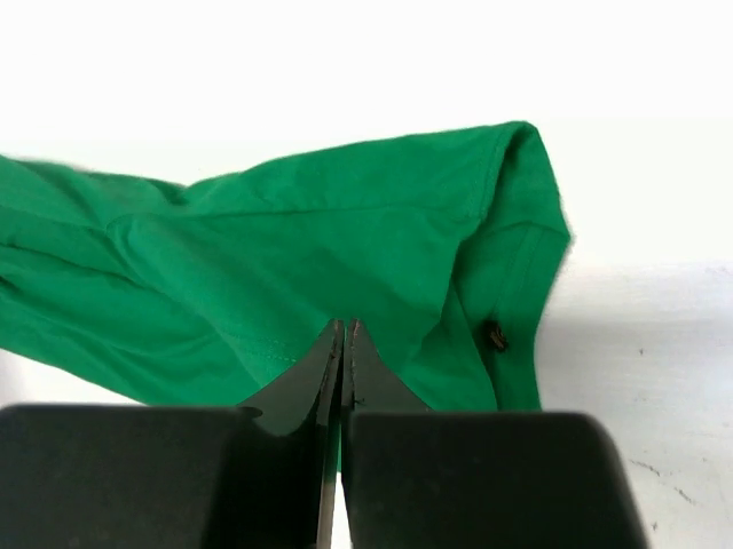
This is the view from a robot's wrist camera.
Find the distance between the spot at (41, 221) and the camera. (Unit: m) around 0.376 meters
Seen from the camera, which is farther off, the spot at (181, 359) or the spot at (561, 94)? the spot at (181, 359)
Camera-to-spot at (278, 129) range, in m? around 0.298 meters
Along the viewing direction, how far away is the spot at (446, 106), in m? around 0.252 meters
distance from the spot at (41, 221) to the spot at (624, 267), in m? around 0.437 meters
Less than 0.1 meters between the lens and the spot at (624, 267)? (yes/no) no
Camera distance of the spot at (675, 492), in m? around 0.244 meters
Please give distance of the spot at (675, 492) from the spot at (278, 129). (Unit: m) around 0.320 meters
